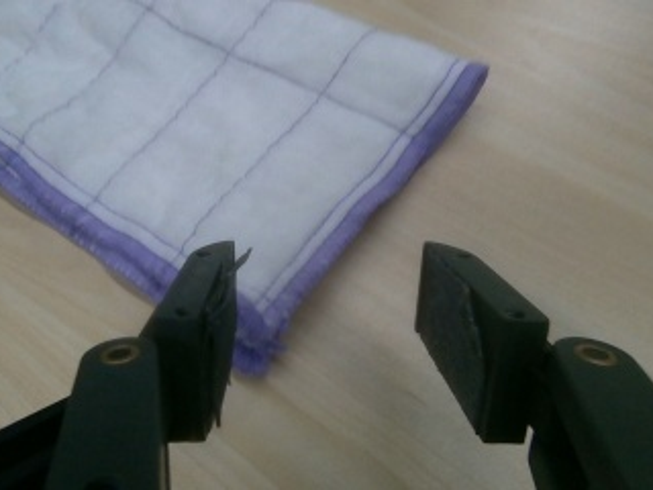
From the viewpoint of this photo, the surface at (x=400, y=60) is 173 millimetres away.
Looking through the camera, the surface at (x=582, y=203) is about 161 millimetres away.
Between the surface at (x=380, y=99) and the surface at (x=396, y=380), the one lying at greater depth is the surface at (x=380, y=99).
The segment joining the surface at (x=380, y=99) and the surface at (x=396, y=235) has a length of 56 millimetres.
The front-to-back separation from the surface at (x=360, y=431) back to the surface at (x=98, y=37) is 76 millimetres.
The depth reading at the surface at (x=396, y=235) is 156 millimetres.
